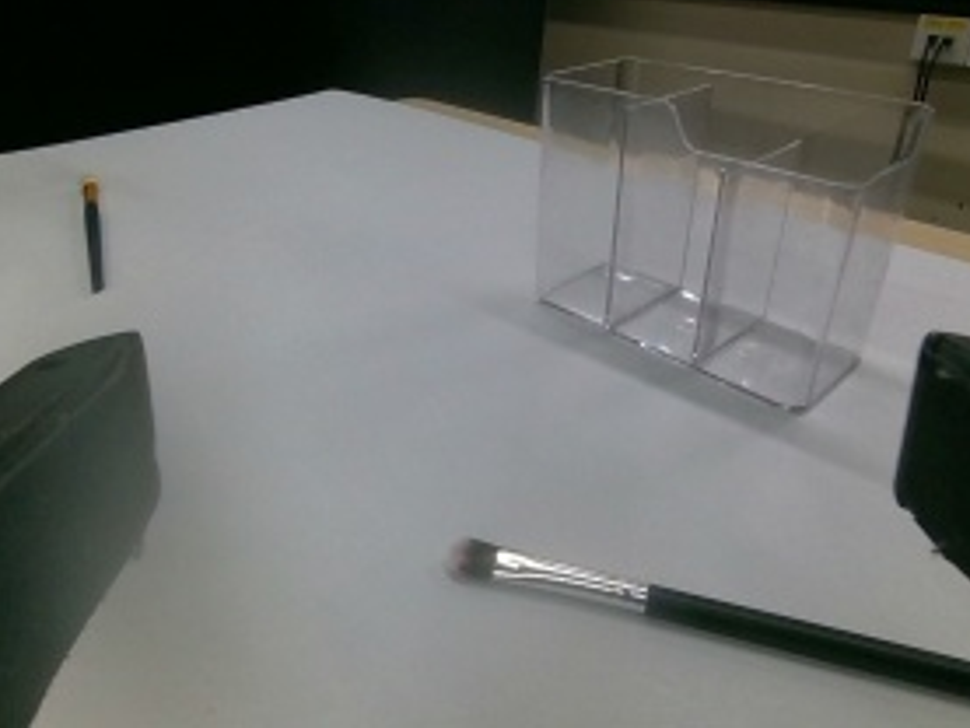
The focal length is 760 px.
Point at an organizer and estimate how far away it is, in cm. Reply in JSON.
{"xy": [726, 180], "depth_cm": 25.2}
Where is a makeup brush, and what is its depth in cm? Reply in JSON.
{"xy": [485, 561], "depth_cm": 20.5}
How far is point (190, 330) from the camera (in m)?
0.32
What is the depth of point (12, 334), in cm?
32.0
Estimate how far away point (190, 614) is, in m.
0.19
